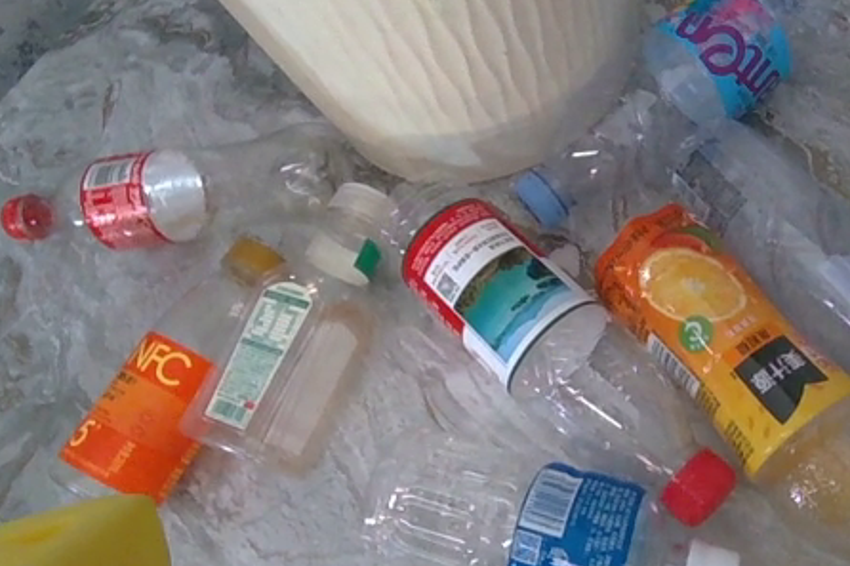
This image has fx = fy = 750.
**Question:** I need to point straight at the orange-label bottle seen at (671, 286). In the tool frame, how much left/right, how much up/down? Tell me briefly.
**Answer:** The gripper should go 0.067 meters right and 0.090 meters down.

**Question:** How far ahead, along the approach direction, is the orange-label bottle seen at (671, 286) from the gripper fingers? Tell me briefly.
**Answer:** 0.229 meters in the pointing direction.

